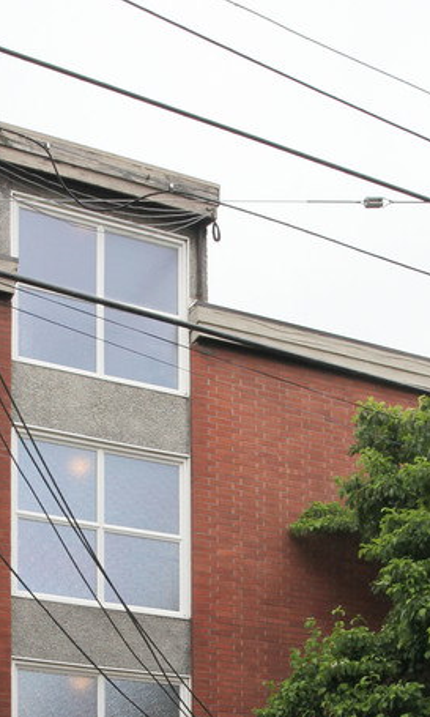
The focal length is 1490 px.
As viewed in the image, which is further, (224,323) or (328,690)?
(224,323)

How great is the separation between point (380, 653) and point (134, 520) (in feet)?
11.3

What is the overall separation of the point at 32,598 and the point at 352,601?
4.02 metres

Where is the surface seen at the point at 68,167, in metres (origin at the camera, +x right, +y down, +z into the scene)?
(-1.66, -2.15, 17.20)

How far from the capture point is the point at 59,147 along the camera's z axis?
17.2 m

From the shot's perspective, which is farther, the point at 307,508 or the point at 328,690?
the point at 307,508

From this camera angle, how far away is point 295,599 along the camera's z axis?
17.3 meters

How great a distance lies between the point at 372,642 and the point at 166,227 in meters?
5.79

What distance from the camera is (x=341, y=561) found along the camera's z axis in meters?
17.7

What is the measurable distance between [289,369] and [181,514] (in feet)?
7.72

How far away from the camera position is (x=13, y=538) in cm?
1600

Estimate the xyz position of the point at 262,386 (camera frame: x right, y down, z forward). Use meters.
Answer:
(0.56, 0.34, 17.91)

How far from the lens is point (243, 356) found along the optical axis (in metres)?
18.0

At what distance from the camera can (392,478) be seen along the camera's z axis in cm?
1557

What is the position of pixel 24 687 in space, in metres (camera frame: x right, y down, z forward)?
(-2.04, 3.51, 15.67)

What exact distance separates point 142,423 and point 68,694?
3.23 meters

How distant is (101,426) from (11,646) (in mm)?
2733

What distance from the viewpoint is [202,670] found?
1651 cm

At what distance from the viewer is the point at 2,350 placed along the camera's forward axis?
54.1 ft

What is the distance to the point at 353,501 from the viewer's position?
16185mm
